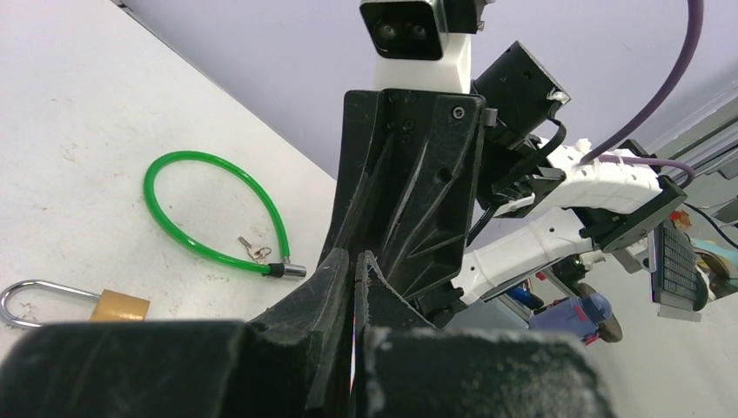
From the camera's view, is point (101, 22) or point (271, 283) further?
point (101, 22)

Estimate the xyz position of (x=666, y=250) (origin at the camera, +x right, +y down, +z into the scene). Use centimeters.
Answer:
(53.3, 6.5, 66.3)

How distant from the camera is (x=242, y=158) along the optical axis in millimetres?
651

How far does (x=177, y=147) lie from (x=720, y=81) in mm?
920

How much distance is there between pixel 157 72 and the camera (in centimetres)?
63.9

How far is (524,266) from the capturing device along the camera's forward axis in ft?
1.718

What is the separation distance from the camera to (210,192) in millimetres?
559

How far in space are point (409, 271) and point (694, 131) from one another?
2.648 ft

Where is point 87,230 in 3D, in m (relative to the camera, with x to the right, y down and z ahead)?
(-0.310, 0.018, 0.413)

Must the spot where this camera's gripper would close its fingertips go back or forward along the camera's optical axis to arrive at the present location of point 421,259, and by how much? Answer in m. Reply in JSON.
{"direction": "forward", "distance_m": 0.056}

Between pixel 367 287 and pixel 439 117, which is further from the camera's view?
pixel 439 117

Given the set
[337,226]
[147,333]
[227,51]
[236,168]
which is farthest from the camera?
[227,51]

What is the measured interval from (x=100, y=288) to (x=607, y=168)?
54.7 centimetres

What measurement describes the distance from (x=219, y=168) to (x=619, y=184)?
545 millimetres

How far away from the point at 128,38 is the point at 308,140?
36.5cm

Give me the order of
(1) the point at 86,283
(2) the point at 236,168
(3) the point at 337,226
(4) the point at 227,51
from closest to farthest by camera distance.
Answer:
1. (3) the point at 337,226
2. (1) the point at 86,283
3. (2) the point at 236,168
4. (4) the point at 227,51

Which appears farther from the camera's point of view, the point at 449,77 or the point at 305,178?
the point at 305,178

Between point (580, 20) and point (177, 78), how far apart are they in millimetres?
704

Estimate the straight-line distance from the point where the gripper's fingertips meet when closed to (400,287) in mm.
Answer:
54

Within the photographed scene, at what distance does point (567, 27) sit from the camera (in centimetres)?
63.6

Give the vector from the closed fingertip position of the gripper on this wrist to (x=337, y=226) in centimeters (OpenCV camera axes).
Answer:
(-1.0, -1.0, 4.4)

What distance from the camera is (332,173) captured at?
858 millimetres

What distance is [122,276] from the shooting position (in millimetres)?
409

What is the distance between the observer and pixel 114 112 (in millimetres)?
531

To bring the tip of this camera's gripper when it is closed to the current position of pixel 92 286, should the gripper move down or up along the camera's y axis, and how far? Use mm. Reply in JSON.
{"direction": "down", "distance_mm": 58}

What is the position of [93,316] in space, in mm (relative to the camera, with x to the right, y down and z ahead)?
(-262, 99, 357)

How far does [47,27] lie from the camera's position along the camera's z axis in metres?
0.541
